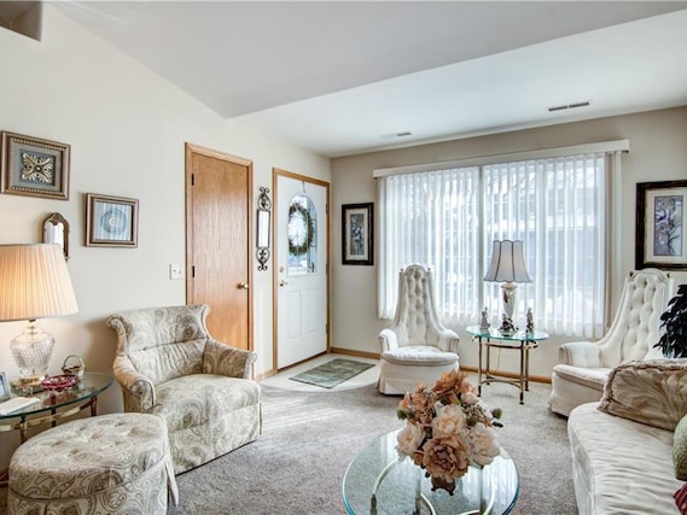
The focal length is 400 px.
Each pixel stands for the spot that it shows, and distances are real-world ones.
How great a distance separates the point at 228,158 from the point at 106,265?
57.9 inches

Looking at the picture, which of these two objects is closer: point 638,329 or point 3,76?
point 3,76

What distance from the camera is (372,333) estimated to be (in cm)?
487

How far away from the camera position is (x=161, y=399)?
234 cm

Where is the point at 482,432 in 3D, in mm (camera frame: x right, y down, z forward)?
(492, 619, 1385)

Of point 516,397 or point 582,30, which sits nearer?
point 582,30

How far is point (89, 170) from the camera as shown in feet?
8.92

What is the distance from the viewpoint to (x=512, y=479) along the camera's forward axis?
1.60m

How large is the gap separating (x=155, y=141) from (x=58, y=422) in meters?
2.06

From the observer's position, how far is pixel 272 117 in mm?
3697

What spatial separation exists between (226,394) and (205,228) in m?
1.58

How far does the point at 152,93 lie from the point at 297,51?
1.24 meters

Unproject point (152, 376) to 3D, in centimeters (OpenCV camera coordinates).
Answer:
(-127, 80, 267)

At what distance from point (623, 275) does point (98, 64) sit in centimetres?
452

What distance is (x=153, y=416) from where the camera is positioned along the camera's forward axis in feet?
6.95

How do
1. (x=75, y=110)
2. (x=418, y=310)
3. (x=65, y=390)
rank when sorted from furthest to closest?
(x=418, y=310) > (x=75, y=110) > (x=65, y=390)

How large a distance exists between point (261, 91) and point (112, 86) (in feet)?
3.41

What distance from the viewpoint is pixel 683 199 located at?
3273 millimetres

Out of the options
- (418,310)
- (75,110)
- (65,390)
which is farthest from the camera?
(418,310)

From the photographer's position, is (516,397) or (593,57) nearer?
(593,57)

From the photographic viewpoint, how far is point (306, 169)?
474 centimetres

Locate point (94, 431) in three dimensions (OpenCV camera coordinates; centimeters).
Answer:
(-119, 83, 193)

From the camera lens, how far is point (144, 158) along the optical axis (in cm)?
305
